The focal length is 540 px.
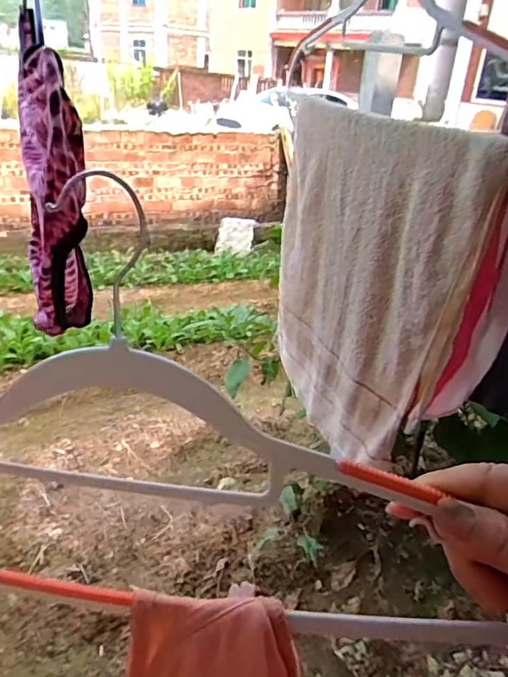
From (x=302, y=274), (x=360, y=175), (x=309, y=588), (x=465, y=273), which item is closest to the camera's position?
(x=465, y=273)

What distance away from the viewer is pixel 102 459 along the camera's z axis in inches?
83.72

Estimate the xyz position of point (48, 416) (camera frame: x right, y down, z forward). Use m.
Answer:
(-0.959, 0.362, 2.497)

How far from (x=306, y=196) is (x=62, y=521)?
1.577 metres

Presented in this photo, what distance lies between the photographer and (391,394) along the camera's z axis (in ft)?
1.901

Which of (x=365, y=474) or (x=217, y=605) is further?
(x=217, y=605)

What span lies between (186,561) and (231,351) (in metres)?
1.234

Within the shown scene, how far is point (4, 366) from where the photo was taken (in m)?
2.631

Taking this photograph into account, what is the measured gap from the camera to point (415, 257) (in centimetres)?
50.2

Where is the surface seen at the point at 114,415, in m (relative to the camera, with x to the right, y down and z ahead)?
(-0.659, 0.362, 2.525)

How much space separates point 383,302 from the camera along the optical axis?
566 mm

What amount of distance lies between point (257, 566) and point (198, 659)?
1.637 meters

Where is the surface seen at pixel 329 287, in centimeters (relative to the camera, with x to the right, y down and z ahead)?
(9.1, -6.2, 64.7)

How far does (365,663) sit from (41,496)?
3.895 feet

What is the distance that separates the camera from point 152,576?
1699 mm

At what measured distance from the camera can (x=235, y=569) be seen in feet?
5.806

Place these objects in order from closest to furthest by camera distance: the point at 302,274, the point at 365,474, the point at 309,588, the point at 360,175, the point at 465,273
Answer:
the point at 365,474, the point at 465,273, the point at 360,175, the point at 302,274, the point at 309,588

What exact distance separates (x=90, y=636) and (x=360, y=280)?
1452mm

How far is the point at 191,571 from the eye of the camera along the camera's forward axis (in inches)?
68.03

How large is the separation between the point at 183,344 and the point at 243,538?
1292mm

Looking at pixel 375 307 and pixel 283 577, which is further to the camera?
pixel 283 577

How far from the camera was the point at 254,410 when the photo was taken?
2.603 metres

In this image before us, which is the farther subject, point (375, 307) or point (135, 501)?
point (135, 501)
